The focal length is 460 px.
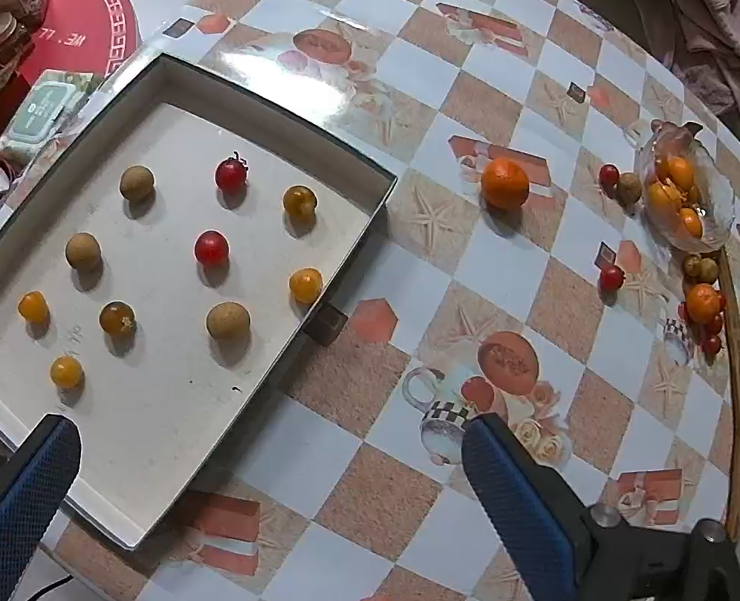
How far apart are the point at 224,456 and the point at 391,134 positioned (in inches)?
10.55

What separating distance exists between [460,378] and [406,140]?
0.606 feet

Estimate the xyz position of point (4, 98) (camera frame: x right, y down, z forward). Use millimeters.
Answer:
(-482, -283, 430)

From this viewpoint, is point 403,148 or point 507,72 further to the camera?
point 507,72

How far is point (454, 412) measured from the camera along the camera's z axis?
0.305 m

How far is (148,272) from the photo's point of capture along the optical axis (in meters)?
0.280

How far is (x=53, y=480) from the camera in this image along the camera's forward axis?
8.0 cm

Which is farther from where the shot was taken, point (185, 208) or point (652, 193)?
point (652, 193)

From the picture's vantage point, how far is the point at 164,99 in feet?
1.042

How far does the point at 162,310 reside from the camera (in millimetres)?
276

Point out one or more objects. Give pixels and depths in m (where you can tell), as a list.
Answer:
- orange (504, 183): 0.322 m
- low red table (103, 5): 0.554 m
- wooden stick (736, 362)
- clear bag (679, 198)
- white rectangular tray (133, 525): 0.239 m

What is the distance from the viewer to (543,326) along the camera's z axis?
0.332 meters

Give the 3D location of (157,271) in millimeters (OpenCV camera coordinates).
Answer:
(-141, -19, 282)

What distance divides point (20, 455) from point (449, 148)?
351 mm

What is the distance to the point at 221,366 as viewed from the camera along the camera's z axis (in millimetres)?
277

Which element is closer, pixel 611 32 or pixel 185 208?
pixel 185 208

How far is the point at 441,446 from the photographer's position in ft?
0.977

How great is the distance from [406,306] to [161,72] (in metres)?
0.263
